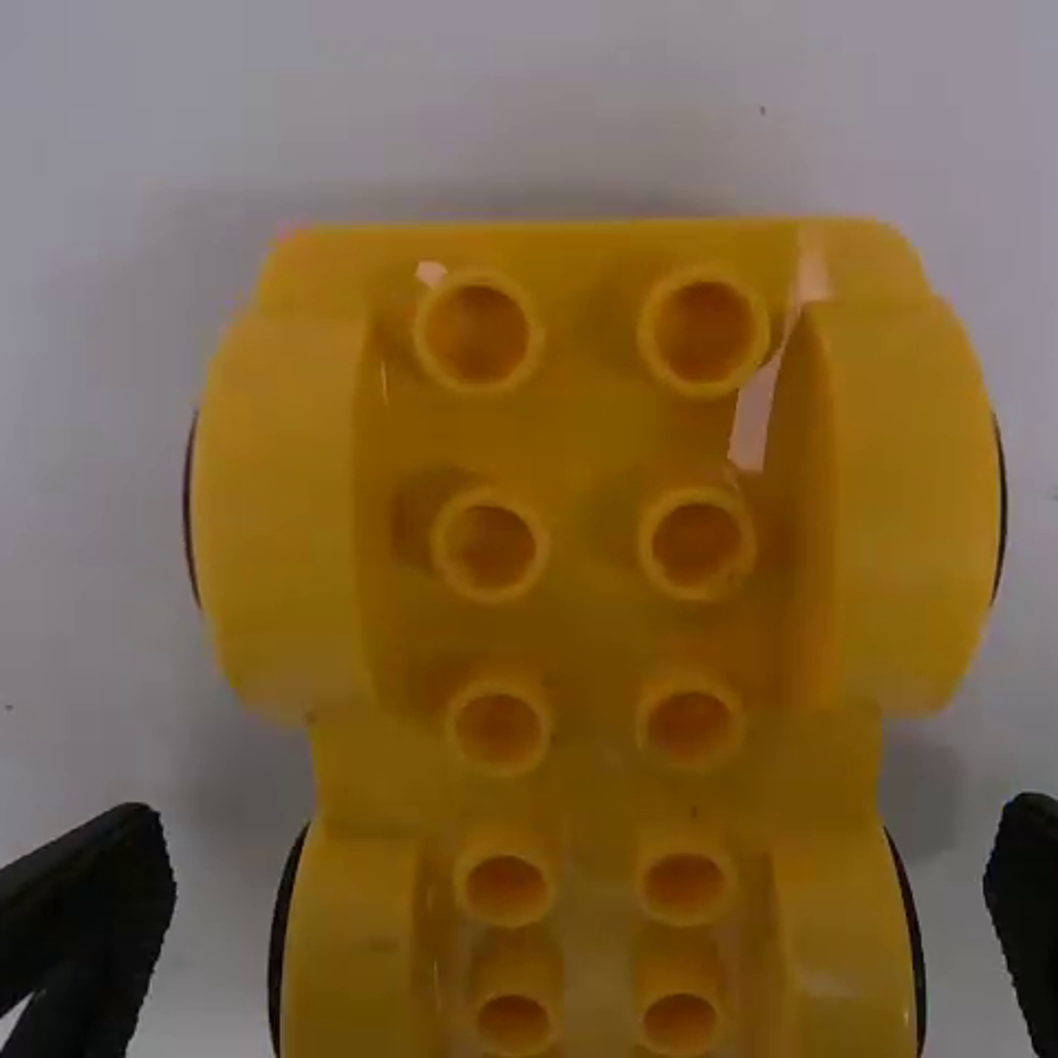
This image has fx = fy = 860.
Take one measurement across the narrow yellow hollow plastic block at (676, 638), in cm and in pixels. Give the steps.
Actual size: about 5.2 cm
Endpoints: (214, 638), (977, 638)
Apparent size = 977 - 214 = 763 px
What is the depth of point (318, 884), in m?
0.07
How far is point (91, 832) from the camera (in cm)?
8.2
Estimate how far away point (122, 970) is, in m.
0.09
